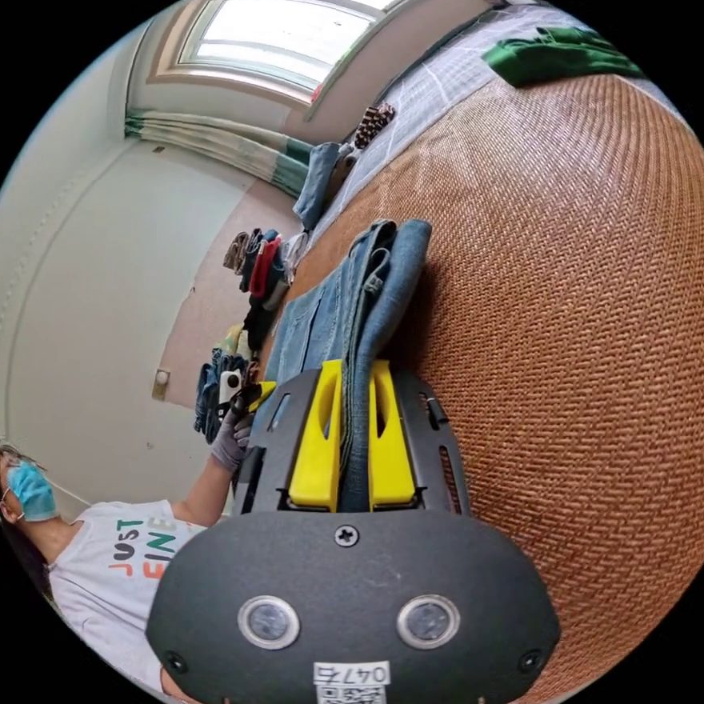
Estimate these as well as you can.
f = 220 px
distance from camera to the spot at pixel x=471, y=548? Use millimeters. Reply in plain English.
Measured from the camera, the spot at pixel x=471, y=548 is 35 mm away.

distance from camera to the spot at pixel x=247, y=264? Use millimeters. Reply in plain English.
Measured from the camera, the spot at pixel x=247, y=264 is 926 mm away.

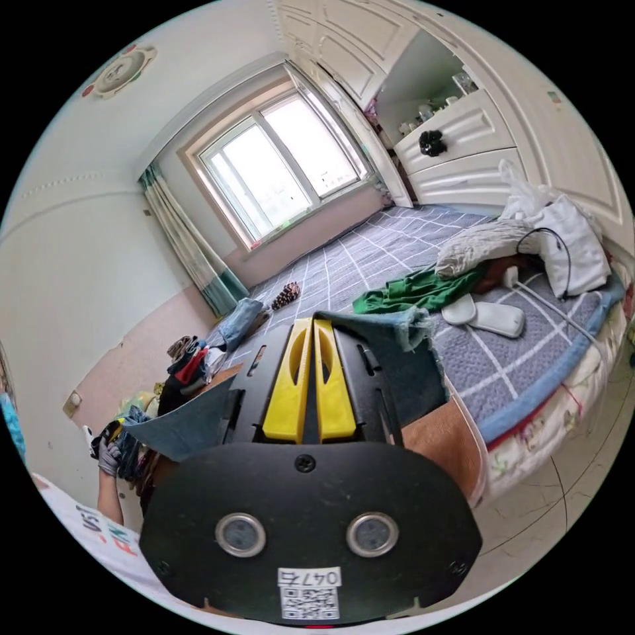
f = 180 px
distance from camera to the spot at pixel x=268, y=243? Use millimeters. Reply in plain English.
Measured from the camera, the spot at pixel x=268, y=243 is 2329 mm away.

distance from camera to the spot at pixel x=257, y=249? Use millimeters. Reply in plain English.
Measured from the camera, the spot at pixel x=257, y=249 is 2377 mm away.

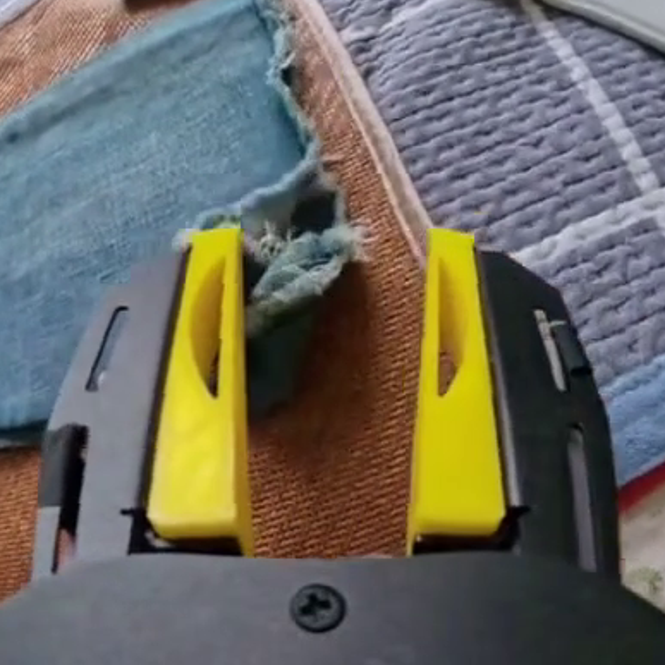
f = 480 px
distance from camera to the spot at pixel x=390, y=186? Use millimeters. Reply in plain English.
Measured from the camera, the spot at pixel x=390, y=186 is 261 mm away.

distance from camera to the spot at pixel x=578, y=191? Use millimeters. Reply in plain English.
Measured from the camera, the spot at pixel x=578, y=191 is 234 mm away.

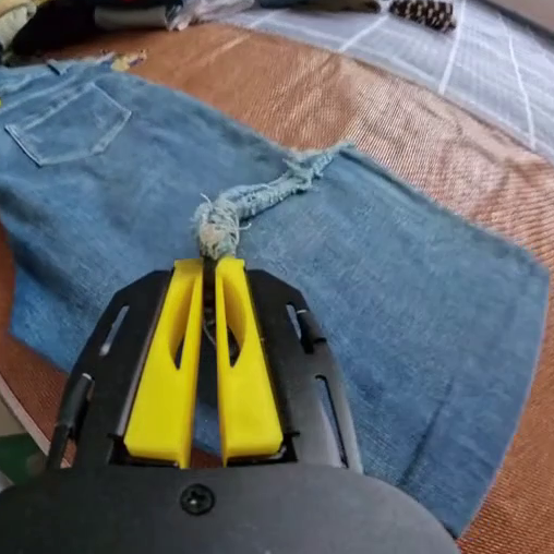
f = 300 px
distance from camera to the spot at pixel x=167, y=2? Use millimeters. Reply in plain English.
Measured from the camera, the spot at pixel x=167, y=2 is 546 mm away.

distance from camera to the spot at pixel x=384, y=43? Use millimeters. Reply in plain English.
Measured from the camera, the spot at pixel x=384, y=43 is 621 mm away.

